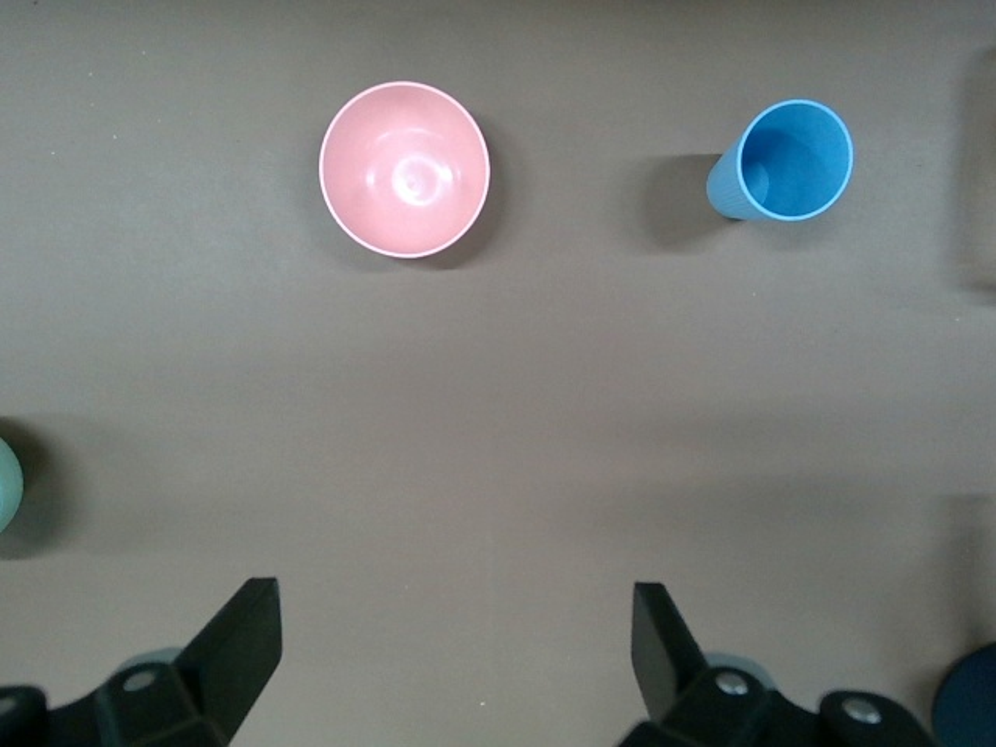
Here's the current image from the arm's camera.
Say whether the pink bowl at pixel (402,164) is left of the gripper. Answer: Yes
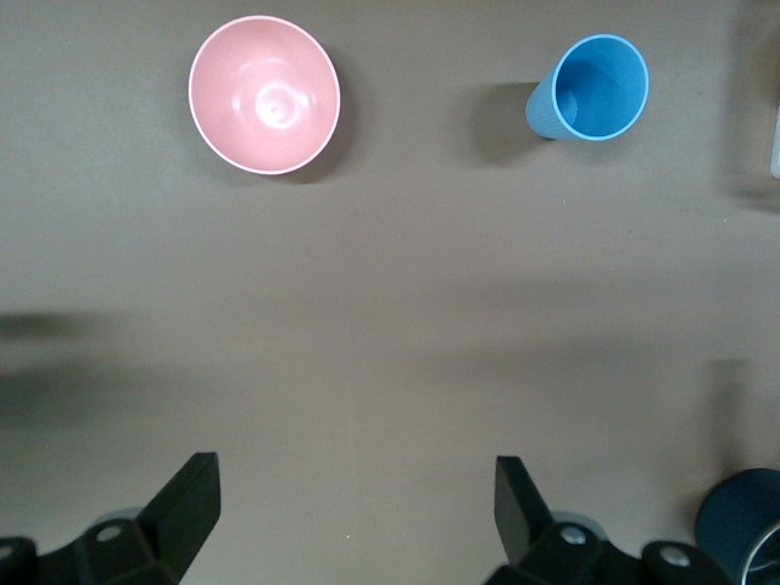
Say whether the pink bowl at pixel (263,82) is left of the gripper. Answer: Yes
